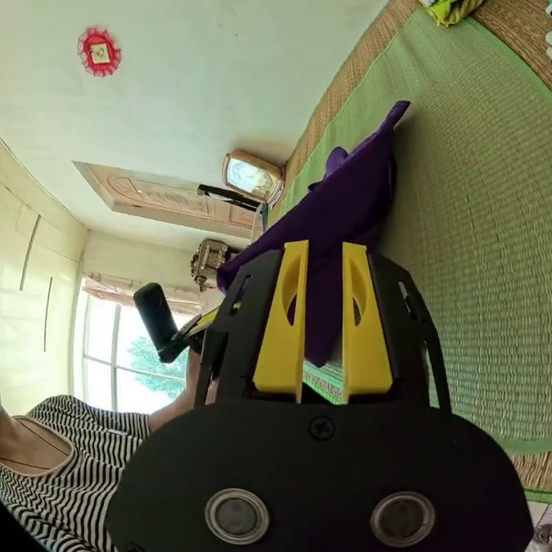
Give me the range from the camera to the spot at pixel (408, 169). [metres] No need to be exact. 0.28 meters.
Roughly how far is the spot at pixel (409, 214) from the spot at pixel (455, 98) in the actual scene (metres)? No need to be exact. 0.19 meters.
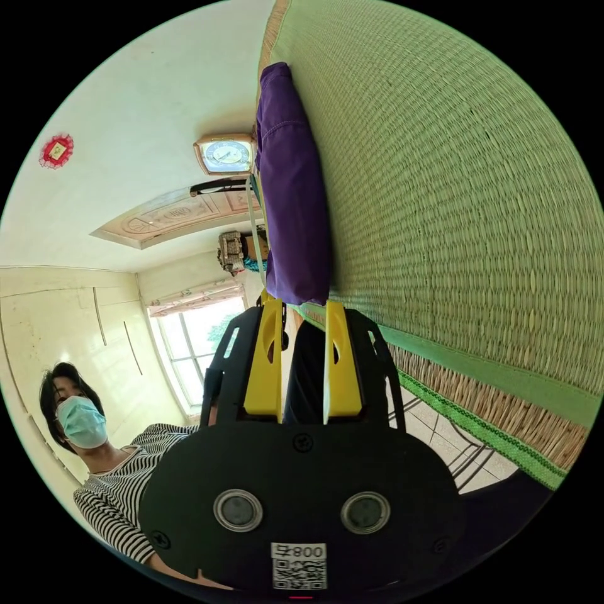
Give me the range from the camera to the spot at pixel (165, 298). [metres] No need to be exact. 2.85 meters.
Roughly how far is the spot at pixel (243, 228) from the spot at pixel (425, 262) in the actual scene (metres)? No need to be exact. 2.75 meters.
